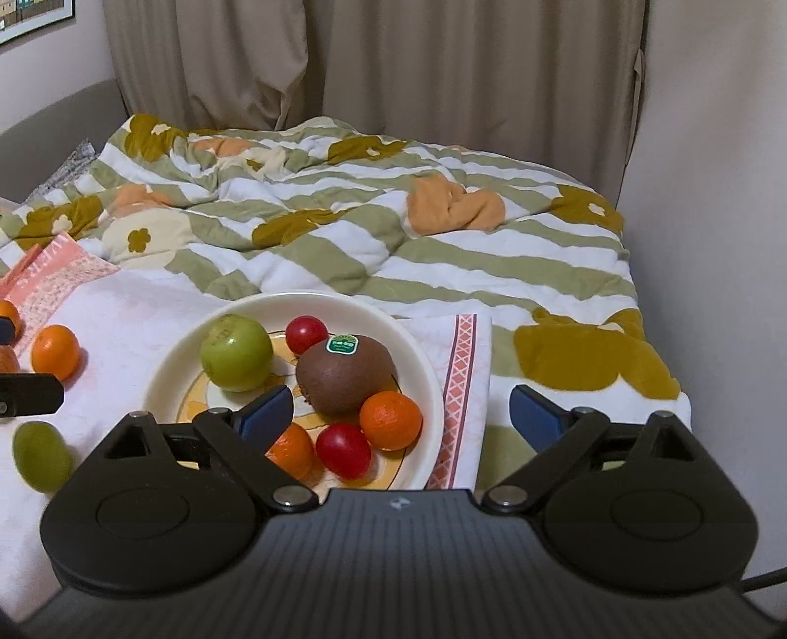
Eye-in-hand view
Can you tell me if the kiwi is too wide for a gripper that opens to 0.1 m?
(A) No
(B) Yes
A
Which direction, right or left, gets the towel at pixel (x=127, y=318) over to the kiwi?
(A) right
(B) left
A
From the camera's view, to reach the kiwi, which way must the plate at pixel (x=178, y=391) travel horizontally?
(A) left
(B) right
B
